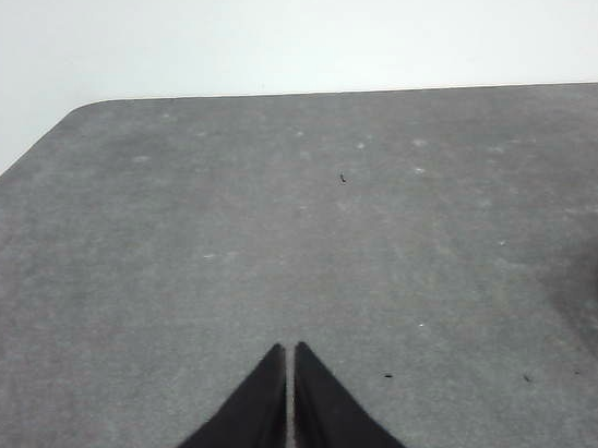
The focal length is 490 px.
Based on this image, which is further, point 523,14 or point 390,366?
point 523,14

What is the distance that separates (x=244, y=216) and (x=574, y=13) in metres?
0.554

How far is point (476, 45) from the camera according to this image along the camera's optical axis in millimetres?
687

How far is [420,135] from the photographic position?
1.853ft

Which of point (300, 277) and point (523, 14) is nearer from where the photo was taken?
point (300, 277)

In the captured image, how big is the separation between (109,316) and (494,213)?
0.307m

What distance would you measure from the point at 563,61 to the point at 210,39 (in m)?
0.488

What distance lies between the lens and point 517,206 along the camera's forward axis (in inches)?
16.61

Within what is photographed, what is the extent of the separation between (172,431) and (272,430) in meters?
0.170

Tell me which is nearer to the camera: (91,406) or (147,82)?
(91,406)

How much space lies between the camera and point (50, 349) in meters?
0.289

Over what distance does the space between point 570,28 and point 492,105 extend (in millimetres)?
164

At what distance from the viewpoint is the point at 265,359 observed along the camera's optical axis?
0.111m

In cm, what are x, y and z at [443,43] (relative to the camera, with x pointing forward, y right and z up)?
(68.3, 19.5, 24.4)

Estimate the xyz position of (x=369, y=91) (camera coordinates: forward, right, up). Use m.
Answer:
(0.712, 0.100, 0.189)

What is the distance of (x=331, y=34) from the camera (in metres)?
0.668

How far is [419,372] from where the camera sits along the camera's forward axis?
26.9 centimetres

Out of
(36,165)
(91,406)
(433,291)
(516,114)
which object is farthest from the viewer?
(516,114)

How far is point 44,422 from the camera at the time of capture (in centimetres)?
24.5

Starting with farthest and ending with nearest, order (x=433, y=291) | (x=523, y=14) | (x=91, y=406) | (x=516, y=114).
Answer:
(x=523, y=14)
(x=516, y=114)
(x=433, y=291)
(x=91, y=406)

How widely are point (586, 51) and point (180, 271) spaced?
0.654m

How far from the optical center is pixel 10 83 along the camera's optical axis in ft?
2.215

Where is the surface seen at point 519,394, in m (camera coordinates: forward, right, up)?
(0.256, 0.114, -0.088)
